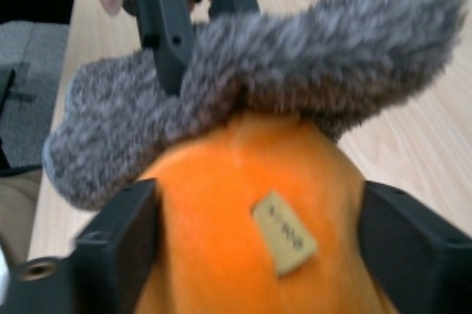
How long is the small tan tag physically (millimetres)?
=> About 20 mm.
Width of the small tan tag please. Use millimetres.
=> About 11 mm.
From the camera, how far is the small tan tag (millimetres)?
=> About 92 mm.
